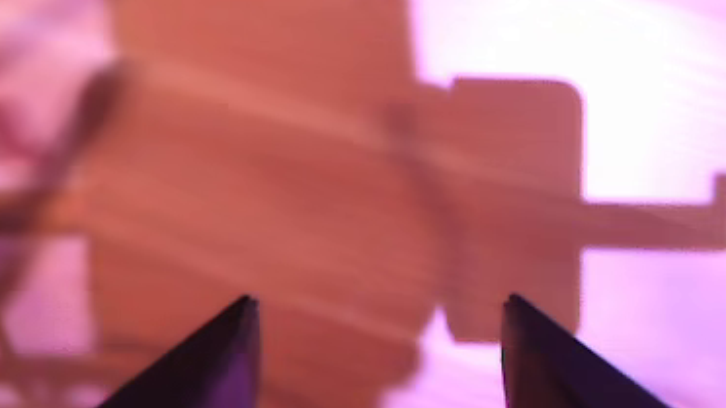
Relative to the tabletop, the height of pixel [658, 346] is 0 millimetres.
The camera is 209 millimetres above the tabletop.
